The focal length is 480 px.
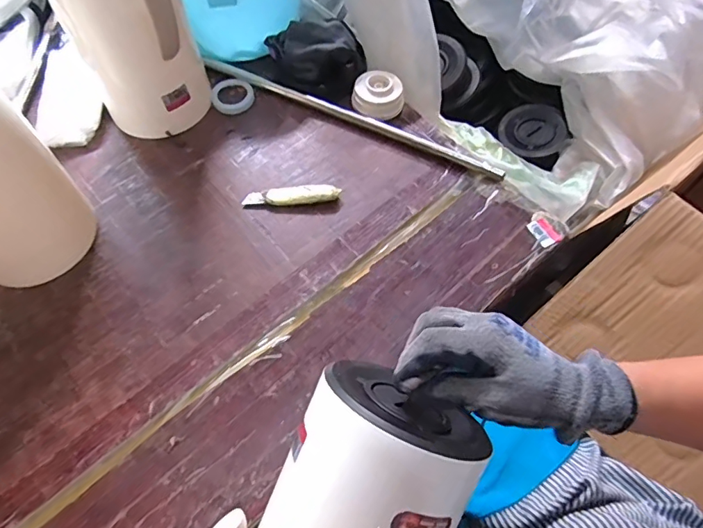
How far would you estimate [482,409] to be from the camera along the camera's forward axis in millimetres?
336

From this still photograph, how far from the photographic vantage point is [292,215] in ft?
1.86

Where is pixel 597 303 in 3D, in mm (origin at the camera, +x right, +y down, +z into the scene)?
(258, 41, 509)

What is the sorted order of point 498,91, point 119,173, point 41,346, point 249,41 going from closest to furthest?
1. point 41,346
2. point 119,173
3. point 249,41
4. point 498,91

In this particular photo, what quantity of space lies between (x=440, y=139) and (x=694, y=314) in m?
0.34

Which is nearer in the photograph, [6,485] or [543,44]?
[6,485]

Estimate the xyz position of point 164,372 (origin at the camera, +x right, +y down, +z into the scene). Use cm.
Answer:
(-18.1, 10.5, 47.0)

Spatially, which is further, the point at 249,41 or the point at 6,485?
the point at 249,41

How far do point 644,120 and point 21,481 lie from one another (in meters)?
0.85

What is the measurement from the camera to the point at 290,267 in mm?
533

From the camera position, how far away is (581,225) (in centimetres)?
65.7

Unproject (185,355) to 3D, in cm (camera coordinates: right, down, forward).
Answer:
(-16.4, 9.0, 48.0)

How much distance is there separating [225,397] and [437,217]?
306mm

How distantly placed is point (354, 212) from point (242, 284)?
0.16m

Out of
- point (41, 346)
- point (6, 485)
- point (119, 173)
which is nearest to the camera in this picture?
point (6, 485)

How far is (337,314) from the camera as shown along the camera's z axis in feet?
1.67

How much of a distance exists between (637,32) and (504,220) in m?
0.37

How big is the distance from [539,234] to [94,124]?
56.8 cm

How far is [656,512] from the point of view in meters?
0.46

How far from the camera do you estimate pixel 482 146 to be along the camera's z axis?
0.67 m

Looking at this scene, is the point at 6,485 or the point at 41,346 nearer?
the point at 6,485

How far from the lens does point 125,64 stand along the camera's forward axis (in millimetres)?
550

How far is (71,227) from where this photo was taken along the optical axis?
0.51 meters
